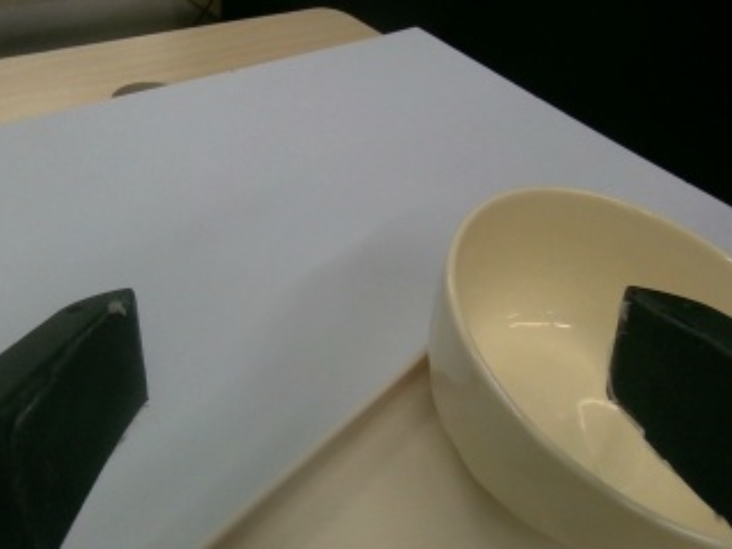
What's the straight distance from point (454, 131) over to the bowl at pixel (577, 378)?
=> 17.7 cm.
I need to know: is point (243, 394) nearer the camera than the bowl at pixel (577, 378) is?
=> Yes.
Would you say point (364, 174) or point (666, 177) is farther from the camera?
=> Point (666, 177).
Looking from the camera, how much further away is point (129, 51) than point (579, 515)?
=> 21.5 cm.
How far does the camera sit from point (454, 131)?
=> 32.2 cm.
